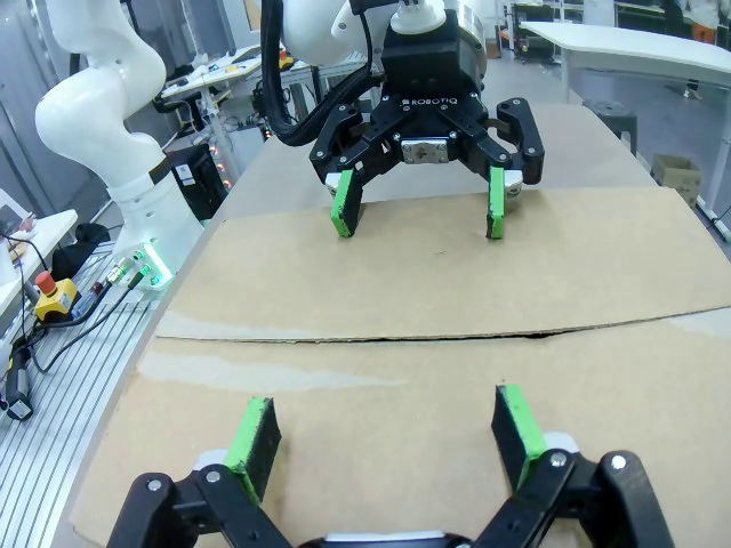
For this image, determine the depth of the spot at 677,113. 2.55 m.
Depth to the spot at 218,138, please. 2.06 m.
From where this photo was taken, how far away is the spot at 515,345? 0.16 m.
